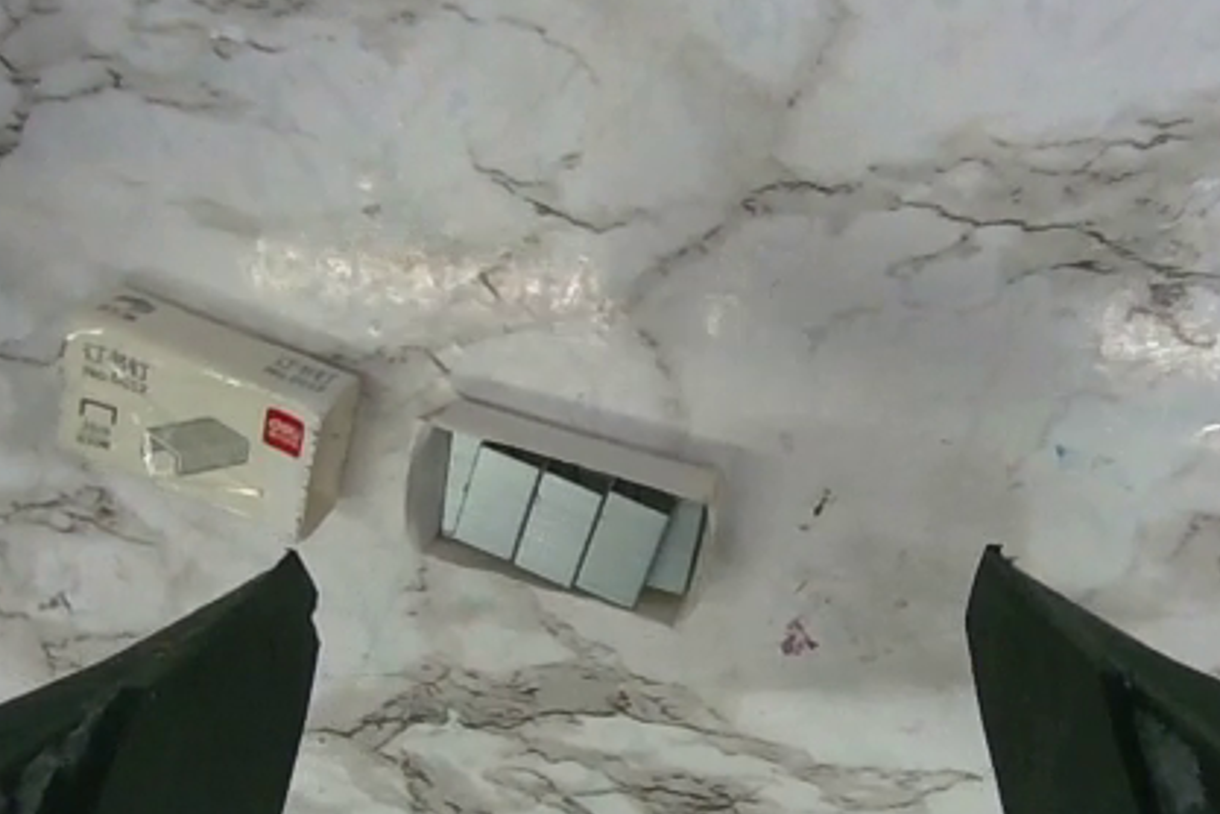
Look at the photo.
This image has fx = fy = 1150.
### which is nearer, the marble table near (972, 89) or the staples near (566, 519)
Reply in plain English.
Of the staples near (566, 519) and the marble table near (972, 89), the one nearer the lens is the marble table.

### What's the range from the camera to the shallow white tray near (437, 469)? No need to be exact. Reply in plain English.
The distance between the lens and the shallow white tray near (437, 469) is 22 centimetres.

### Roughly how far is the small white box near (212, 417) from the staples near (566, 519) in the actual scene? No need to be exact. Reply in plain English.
As the crow flies, the small white box near (212, 417) to the staples near (566, 519) is 7 centimetres.

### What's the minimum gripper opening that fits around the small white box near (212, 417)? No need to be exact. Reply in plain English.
From the image, the width of the small white box near (212, 417) is estimated at 3 centimetres.

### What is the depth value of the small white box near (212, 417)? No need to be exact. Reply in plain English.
The estimated depth of the small white box near (212, 417) from the camera is 22 centimetres.

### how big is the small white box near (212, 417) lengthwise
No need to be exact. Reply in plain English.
The physical length of the small white box near (212, 417) comes to roughly 6 centimetres.

